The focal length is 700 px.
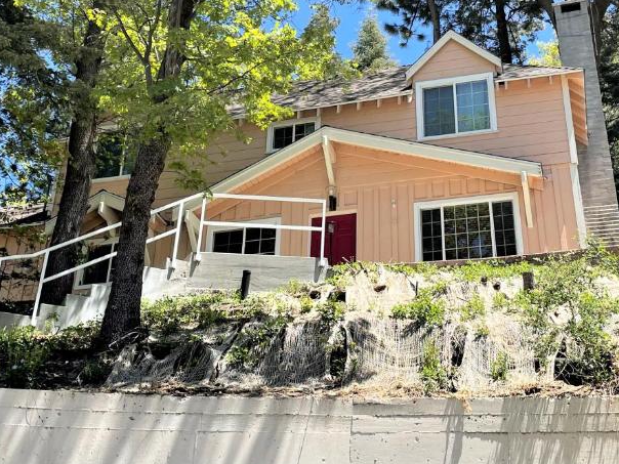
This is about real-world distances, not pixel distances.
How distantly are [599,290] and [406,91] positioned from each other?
9918 mm

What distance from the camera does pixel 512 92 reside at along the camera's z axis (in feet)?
49.7

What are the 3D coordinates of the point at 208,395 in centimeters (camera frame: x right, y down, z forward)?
(-95, 153, 660)

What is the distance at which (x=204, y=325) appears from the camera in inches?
329

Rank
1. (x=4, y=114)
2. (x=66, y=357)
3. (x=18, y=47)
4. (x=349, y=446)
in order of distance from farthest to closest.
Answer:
(x=4, y=114), (x=18, y=47), (x=66, y=357), (x=349, y=446)

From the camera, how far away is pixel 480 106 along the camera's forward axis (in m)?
15.4

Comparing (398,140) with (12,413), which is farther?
(398,140)

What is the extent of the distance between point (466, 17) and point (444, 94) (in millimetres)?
12910

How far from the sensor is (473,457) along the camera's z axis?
19.5 feet

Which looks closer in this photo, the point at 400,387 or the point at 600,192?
the point at 400,387

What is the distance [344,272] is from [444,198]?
14.2ft

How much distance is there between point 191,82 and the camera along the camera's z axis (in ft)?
32.3

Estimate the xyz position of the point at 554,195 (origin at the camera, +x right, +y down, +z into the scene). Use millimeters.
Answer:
(4768, -723, 13562)

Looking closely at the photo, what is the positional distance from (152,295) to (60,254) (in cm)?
314

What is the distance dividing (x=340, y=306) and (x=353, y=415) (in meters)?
1.86

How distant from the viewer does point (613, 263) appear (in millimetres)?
6604

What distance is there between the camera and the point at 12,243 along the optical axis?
60.1 feet

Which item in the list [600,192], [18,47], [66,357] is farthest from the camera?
[600,192]

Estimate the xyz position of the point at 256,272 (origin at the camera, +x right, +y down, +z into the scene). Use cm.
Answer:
(-85, 66, 1131)

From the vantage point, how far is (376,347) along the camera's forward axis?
23.6ft

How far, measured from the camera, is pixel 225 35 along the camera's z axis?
10267 mm

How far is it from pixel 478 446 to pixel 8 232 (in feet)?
36.3

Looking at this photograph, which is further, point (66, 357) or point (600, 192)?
point (600, 192)
